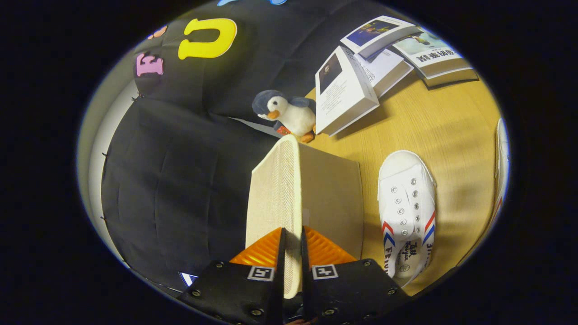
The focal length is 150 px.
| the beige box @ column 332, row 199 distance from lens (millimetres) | 201 |
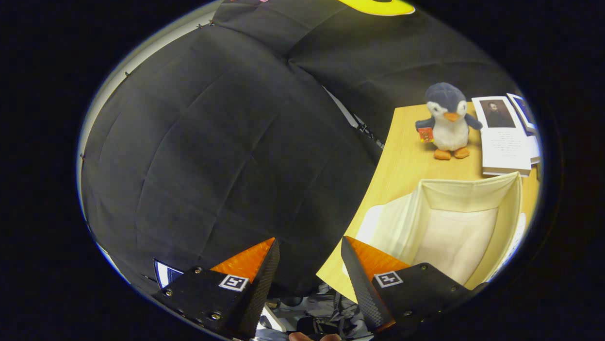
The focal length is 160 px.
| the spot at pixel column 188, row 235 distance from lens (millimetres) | 528 |
